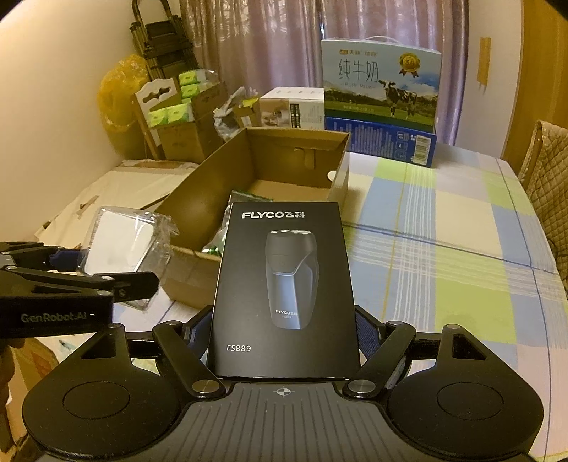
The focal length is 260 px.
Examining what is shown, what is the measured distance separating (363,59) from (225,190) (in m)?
0.422

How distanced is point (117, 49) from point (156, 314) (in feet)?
6.076

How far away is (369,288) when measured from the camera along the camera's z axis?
1.197 ft

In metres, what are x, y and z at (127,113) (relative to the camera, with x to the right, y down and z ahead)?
(-0.940, -0.808, 1.279)

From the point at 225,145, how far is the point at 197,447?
0.455 m

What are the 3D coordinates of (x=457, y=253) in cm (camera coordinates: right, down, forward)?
(30.5, 1.3, 38.8)

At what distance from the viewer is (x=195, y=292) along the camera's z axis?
1.052ft

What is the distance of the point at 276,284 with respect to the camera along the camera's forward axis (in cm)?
10.8

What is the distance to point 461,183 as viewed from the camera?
52.6 cm

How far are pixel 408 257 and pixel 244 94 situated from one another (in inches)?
47.18

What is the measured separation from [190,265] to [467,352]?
0.266 m

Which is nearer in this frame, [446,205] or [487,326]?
[487,326]

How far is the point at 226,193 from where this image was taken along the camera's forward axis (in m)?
0.463

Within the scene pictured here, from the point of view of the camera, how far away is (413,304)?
1.103 ft

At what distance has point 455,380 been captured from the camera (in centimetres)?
5.2

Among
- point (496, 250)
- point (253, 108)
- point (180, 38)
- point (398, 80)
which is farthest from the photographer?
point (180, 38)

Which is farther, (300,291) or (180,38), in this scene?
(180,38)

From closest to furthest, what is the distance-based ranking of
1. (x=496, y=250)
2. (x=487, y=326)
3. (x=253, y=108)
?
(x=487, y=326) → (x=496, y=250) → (x=253, y=108)

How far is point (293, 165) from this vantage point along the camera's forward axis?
19.36 inches

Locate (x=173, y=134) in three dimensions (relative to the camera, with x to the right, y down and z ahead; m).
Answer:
(-0.561, -0.575, 1.213)

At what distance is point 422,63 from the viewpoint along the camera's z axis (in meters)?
0.412

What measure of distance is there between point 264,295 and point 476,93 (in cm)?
138.5

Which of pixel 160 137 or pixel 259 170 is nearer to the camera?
pixel 259 170
